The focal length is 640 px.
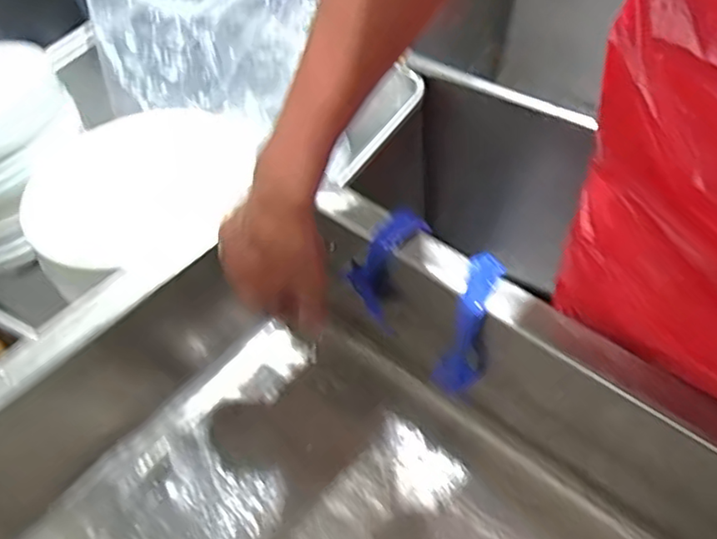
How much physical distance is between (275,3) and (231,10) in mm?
87

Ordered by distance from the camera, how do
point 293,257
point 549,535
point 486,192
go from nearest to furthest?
point 293,257 < point 549,535 < point 486,192

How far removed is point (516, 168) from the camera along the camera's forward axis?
137.6cm

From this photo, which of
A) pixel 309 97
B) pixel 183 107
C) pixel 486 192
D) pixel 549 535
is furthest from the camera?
pixel 486 192

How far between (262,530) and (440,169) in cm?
89.7

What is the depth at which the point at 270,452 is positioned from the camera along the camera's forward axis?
26.16 inches

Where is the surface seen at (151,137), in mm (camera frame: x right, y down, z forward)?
(-330, -211, 1019)

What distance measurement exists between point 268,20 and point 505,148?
22.05 inches

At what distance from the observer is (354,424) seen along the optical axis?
2.248 feet

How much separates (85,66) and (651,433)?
3.615 ft

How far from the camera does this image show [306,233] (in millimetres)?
479

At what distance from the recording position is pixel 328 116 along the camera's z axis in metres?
0.448

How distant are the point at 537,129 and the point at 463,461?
92.0cm

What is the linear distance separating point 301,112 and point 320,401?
35.7 centimetres

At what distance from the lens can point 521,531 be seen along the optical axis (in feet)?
2.014

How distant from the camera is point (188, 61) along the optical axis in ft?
3.866

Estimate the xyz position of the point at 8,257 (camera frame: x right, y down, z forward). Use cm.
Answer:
(-51.0, -1.8, 94.1)

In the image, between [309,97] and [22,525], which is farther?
[22,525]

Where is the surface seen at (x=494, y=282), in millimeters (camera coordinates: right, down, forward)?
(118, 11, 553)

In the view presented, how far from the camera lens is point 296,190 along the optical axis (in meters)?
0.462

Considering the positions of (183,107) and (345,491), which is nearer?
(345,491)

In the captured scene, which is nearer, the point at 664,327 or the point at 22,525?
the point at 664,327

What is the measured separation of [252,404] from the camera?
2.330 ft
